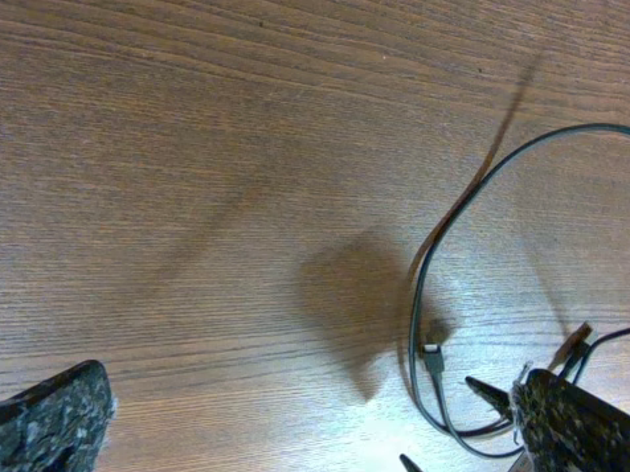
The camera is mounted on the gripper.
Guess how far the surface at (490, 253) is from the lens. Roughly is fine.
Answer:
Looks like 29 cm.
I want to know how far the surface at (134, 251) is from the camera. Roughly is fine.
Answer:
21 cm from the camera.
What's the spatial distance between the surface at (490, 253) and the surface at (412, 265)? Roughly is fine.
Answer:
They're about 6 cm apart.
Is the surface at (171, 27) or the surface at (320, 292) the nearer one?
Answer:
The surface at (171, 27).
